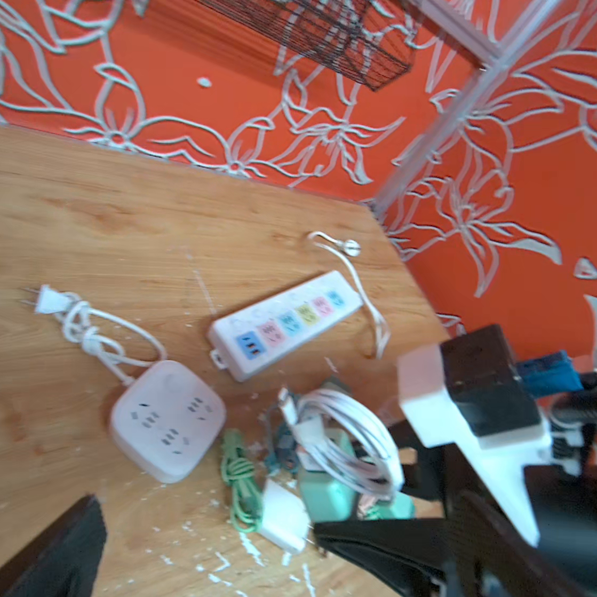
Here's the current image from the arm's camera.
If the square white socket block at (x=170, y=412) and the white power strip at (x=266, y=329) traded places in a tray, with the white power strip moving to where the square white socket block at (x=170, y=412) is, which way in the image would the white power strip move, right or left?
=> Left
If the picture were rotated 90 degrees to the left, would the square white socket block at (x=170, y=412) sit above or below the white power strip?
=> Below
